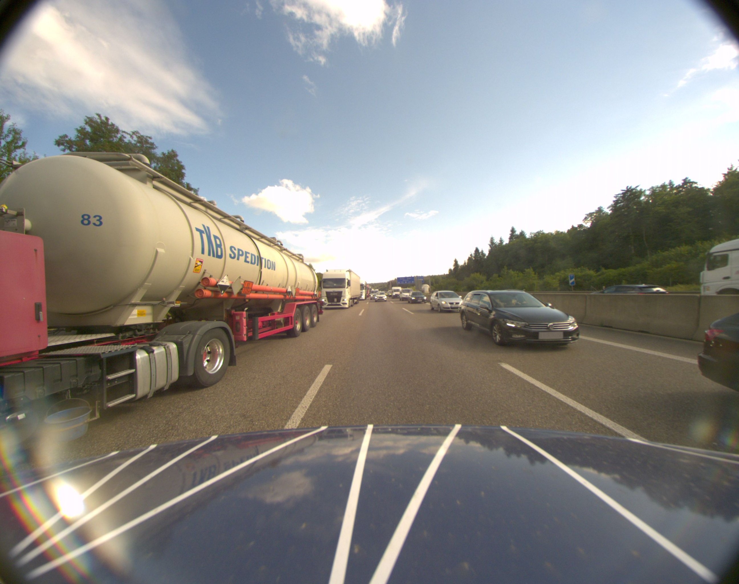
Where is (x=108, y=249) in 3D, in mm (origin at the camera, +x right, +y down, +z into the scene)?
(-3191, -555, 3151)

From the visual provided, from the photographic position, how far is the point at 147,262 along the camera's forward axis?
11.5ft

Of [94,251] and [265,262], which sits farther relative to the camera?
[265,262]

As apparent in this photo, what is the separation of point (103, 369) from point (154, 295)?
138 cm

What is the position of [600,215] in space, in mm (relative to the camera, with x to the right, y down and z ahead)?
(68951, -23769, 78130)

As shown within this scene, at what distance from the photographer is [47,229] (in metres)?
2.97

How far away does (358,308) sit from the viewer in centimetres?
2475

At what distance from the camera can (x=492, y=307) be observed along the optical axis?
25.1 feet

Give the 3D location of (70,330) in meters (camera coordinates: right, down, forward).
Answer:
(-3.91, 0.46, 3.37)

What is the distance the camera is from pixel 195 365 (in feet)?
13.2

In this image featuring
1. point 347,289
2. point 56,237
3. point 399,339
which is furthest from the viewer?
point 347,289

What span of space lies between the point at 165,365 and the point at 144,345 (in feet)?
3.00

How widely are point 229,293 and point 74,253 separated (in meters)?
2.18

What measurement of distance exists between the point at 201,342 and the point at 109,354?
106 cm

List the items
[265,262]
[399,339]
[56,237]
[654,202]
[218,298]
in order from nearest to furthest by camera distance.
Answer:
1. [56,237]
2. [218,298]
3. [265,262]
4. [399,339]
5. [654,202]

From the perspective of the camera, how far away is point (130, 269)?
10.9 ft

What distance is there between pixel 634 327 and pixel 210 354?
466 inches

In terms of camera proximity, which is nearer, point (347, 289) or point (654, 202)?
point (347, 289)

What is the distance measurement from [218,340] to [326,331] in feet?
22.2

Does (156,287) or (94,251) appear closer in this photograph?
(94,251)

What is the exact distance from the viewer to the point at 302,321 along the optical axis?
10130mm

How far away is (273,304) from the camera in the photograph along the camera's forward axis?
7518 millimetres

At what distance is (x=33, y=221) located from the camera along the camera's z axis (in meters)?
2.99
